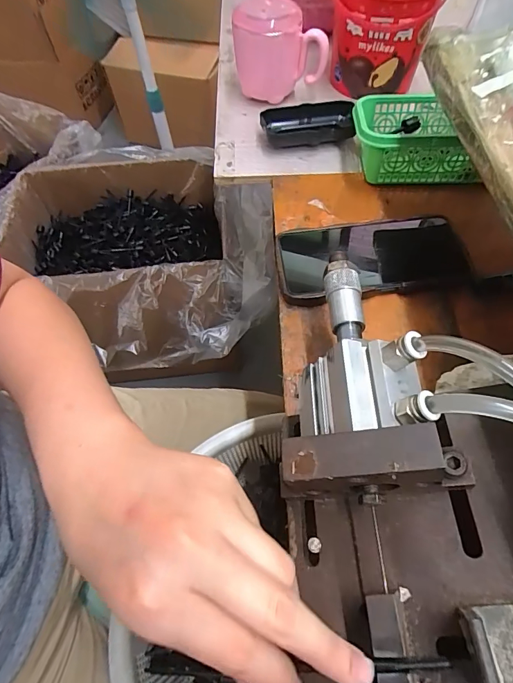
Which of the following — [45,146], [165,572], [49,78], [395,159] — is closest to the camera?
[165,572]

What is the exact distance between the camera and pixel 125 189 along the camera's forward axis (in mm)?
896

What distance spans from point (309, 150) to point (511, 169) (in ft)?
0.904

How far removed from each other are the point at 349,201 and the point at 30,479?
38.5 cm

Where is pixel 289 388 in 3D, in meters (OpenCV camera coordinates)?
(0.026, 0.035, 0.299)

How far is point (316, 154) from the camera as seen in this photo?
43.9cm

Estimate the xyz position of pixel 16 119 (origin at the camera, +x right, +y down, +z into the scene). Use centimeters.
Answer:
(-63.0, -59.0, 104.4)

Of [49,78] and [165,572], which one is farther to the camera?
[49,78]

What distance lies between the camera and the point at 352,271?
259mm

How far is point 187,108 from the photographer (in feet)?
4.566

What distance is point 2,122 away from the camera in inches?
42.43

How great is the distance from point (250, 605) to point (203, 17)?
3.684 feet

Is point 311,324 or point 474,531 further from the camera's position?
point 311,324

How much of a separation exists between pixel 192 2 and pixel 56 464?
3.475 ft

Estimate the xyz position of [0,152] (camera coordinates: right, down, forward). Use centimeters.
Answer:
(-74.2, -55.6, 115.7)

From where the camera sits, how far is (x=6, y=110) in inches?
40.59

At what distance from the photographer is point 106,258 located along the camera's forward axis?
82.4cm

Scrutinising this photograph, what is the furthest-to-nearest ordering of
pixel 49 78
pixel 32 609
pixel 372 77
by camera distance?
1. pixel 49 78
2. pixel 372 77
3. pixel 32 609

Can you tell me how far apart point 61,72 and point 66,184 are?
88.8cm

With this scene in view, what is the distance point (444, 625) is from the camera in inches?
7.51

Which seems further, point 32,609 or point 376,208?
point 376,208

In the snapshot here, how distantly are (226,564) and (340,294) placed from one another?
0.167 m

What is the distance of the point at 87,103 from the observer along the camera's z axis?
1.655 meters
